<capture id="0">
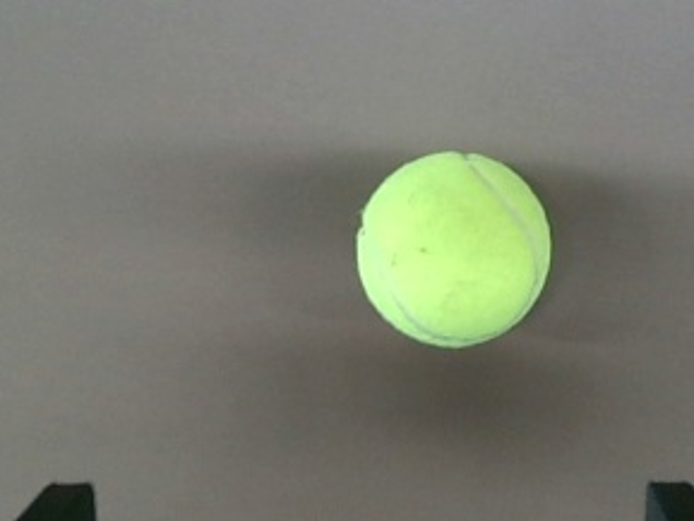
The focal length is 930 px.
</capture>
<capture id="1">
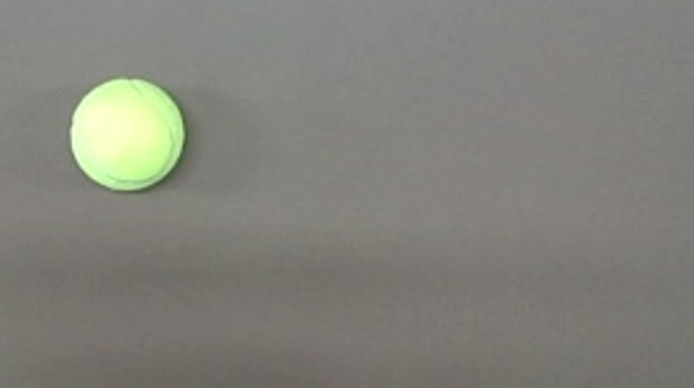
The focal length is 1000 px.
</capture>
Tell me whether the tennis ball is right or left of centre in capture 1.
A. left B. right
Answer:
A. left
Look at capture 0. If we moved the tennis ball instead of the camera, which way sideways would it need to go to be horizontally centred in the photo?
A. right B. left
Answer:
B. left
